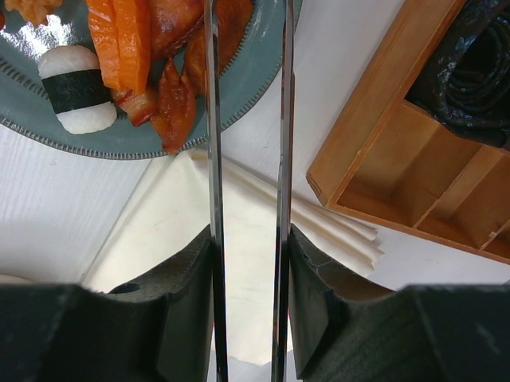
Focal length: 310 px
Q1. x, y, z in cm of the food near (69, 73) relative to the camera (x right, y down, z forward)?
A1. (-9.9, -6.4, 16.5)

